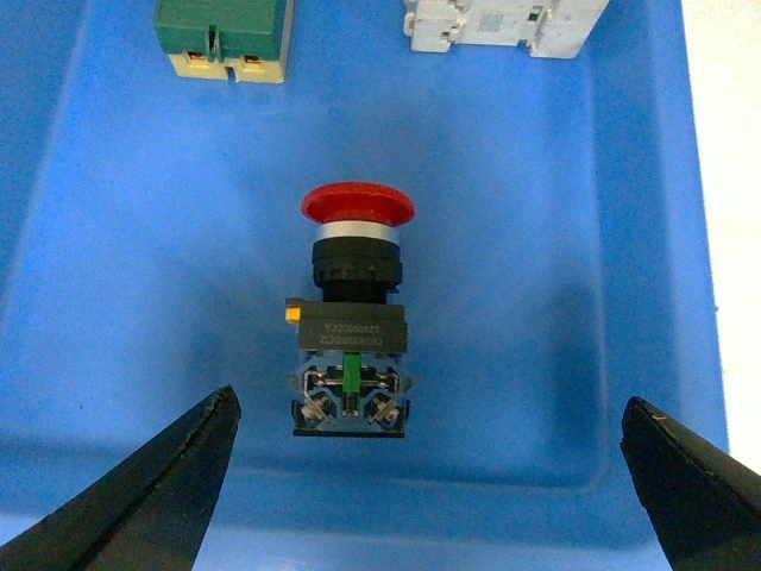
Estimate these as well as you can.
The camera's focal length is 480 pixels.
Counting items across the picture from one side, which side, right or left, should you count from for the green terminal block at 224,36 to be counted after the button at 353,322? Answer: right
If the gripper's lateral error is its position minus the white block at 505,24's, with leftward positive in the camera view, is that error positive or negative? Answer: positive
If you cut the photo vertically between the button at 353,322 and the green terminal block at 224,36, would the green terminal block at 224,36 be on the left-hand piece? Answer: yes
